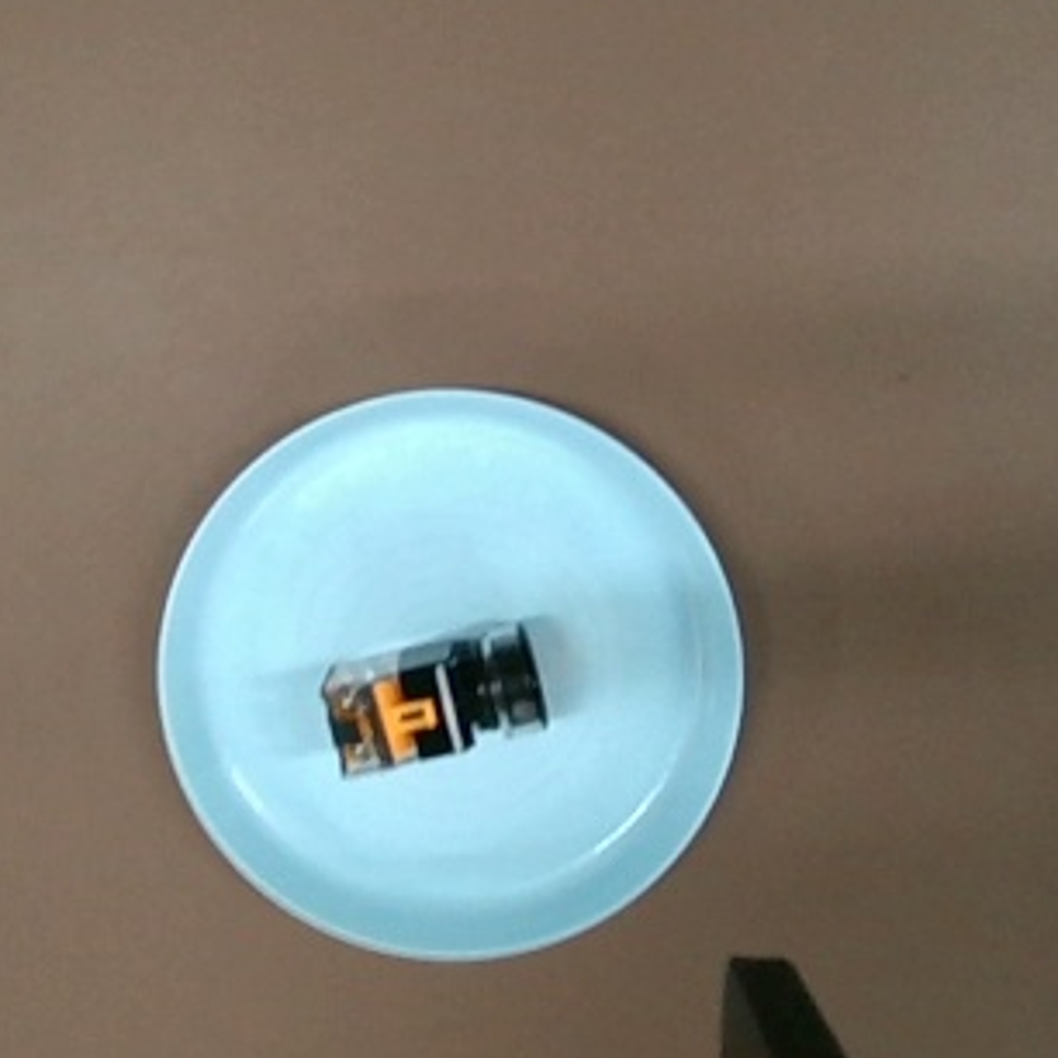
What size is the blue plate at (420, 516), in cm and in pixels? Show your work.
Real size ≈ 18.6 cm
Edges: (160, 674), (741, 674)
Size in pixels = 741 - 160 = 581 px
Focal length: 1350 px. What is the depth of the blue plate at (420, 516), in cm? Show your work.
Depth = focal length · real size / size in pixels = 1350 · 18.6 / 581 = 43.2 cm
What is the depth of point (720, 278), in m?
0.420
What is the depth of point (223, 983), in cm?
46.6
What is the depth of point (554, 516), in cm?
42.6
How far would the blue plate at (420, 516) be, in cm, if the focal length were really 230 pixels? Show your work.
Depth = focal length · real size / size in pixels = 230 · 18.6 / 581 = 7.4 cm
